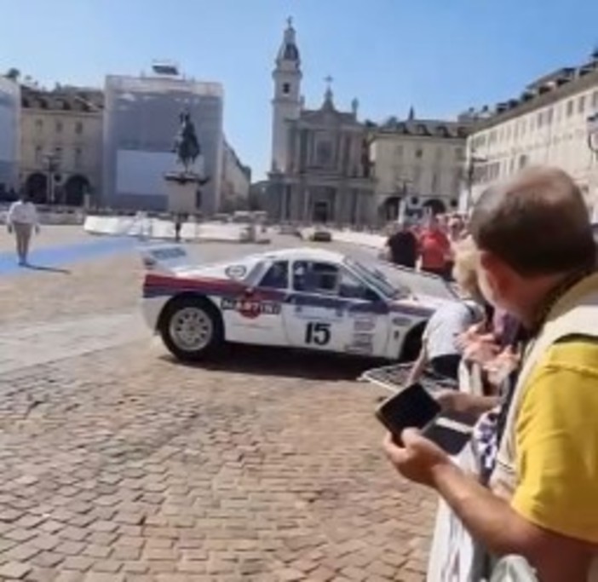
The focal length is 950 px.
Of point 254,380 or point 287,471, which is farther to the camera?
point 254,380

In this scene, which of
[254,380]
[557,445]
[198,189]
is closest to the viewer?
[557,445]

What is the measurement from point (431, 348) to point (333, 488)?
1307mm

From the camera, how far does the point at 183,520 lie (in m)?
5.38

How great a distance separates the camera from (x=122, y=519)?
536 cm

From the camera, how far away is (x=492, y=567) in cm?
221

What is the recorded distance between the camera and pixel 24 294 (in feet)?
56.3

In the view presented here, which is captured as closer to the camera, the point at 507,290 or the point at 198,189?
the point at 507,290

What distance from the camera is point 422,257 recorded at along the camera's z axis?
16.6m

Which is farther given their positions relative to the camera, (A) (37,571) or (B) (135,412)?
(B) (135,412)

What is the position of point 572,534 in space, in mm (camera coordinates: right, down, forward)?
(504, 450, 1763)

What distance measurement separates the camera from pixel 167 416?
7.95m

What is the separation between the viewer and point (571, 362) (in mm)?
1793

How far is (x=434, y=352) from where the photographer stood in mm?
6781

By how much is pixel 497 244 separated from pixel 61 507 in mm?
4117

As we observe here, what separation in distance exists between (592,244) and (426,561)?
335cm

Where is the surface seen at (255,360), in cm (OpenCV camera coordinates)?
(-51, 81, 1123)

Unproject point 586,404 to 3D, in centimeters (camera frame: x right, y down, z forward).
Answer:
(53, 21, 175)

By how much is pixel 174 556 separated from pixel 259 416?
11.1 ft

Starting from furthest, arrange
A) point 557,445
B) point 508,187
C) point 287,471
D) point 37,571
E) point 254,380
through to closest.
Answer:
1. point 254,380
2. point 287,471
3. point 37,571
4. point 508,187
5. point 557,445

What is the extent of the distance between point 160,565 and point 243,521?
772 mm

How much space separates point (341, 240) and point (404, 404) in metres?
62.9

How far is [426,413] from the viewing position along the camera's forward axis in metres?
2.55
